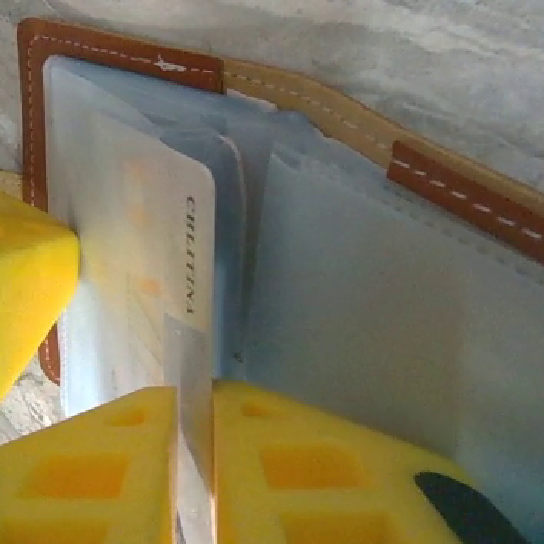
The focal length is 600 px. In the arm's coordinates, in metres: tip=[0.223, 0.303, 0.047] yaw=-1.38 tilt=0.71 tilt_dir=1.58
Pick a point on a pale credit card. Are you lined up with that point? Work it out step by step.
Pale credit card: at (162, 220)
Spot straight below the gripper: (259, 356)
Offset right in the picture ≈ -0.012 m
Offset up in the picture ≈ 0.026 m
Picture right, in the arm's axes = (cos(yaw), sin(yaw)) = (cos(-1.38), sin(-1.38)) = (0.190, -0.982)
Picture up, in the arm's axes = (-sin(yaw), cos(yaw)) = (0.982, 0.190)
Move = offset right × picture right + offset up × picture up = -0.012 × (0.190, -0.982) + 0.026 × (0.982, 0.190) = (0.023, 0.017) m
Target = tip + move = (0.223, 0.303) + (0.023, 0.017) = (0.246, 0.320) m
Distance to move = √(0.023² + 0.017²) = 0.029 m
Lined up (within 0.02 m)? 0.029 ≥ 0.02, so no
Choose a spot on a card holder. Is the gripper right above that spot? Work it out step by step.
Card holder: at (492, 217)
Spot straight below the gripper: (259, 356)
Offset right in the picture ≈ 0.034 m
Offset up in the picture ≈ 0.033 m
Picture right, in the arm's axes = (cos(yaw), sin(yaw)) = (cos(-1.38), sin(-1.38)) = (0.190, -0.982)
Picture up, in the arm's axes = (-sin(yaw), cos(yaw)) = (0.982, 0.190)
Move = offset right × picture right + offset up × picture up = 0.034 × (0.190, -0.982) + 0.033 × (0.982, 0.190) = (0.039, -0.027) m
Target = tip + move = (0.223, 0.303) + (0.039, -0.027) = (0.262, 0.276) m
Distance to move = √(0.039² + (-0.027)²) = 0.047 m
Lined up (within 0.02 m)? 0.047 ≥ 0.02, so no
